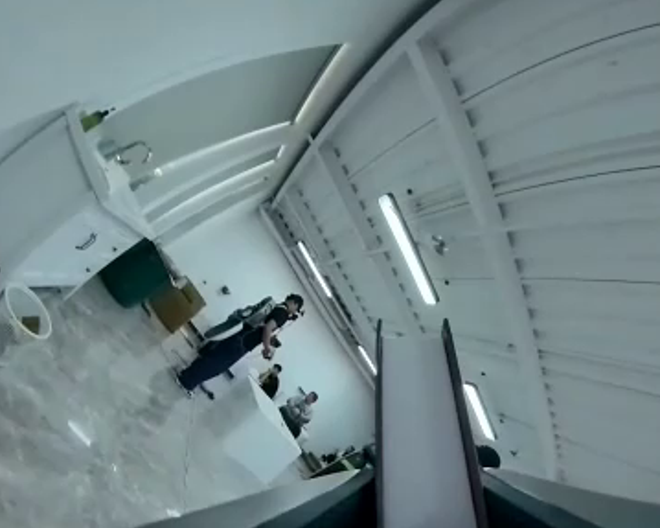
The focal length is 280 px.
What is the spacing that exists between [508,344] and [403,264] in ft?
5.339

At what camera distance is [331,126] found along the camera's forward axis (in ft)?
9.890

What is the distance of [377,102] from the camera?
2567mm

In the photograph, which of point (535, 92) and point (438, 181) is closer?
point (535, 92)

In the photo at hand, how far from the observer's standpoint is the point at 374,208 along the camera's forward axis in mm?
3463

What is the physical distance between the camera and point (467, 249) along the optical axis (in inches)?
94.67

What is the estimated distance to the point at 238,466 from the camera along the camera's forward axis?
96.26 inches

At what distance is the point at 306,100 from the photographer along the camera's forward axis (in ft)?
8.728

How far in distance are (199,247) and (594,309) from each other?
5.694m

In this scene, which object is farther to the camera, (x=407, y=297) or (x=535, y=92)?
(x=407, y=297)

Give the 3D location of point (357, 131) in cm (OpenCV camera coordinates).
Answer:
(23.9, -143.5, 302.6)

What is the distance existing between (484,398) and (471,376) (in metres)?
0.457

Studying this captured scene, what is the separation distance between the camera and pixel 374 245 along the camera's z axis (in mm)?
3681

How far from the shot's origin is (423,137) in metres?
2.295

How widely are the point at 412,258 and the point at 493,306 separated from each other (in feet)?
3.130

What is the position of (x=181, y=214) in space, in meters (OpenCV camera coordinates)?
(-1.948, -0.689, 3.758)

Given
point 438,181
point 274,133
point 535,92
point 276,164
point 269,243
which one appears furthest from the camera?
point 269,243
